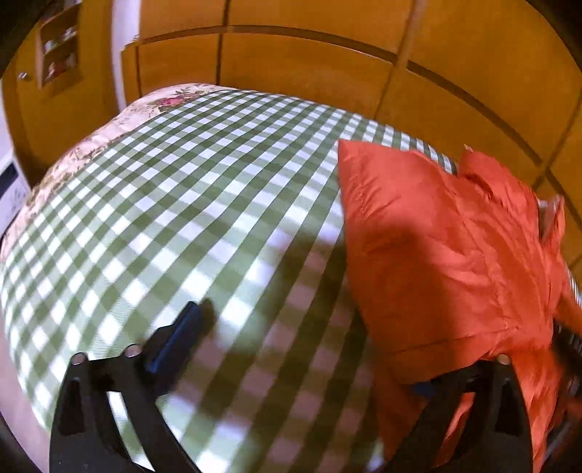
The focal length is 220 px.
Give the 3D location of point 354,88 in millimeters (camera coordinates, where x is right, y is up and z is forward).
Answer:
(128, 311, 351)

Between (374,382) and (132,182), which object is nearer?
(374,382)

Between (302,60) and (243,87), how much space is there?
0.16 meters

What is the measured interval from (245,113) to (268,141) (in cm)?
8.4

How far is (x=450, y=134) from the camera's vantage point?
0.32m

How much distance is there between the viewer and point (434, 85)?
0.887 feet

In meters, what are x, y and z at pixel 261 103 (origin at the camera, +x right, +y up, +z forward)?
(-0.043, 0.217, 0.291)

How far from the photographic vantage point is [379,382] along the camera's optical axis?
0.10 meters

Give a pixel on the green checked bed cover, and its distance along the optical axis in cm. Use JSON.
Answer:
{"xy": [189, 189], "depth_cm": 16.2}

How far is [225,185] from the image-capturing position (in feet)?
0.56

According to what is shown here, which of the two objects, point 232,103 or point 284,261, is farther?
point 232,103

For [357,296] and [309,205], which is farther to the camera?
[309,205]

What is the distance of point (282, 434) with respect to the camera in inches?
3.20

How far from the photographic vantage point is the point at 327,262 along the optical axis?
14.6 cm

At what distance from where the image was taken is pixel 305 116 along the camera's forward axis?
11.02 inches

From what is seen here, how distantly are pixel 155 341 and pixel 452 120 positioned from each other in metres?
0.52

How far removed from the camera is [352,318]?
12.6 cm

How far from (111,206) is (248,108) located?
22.9cm
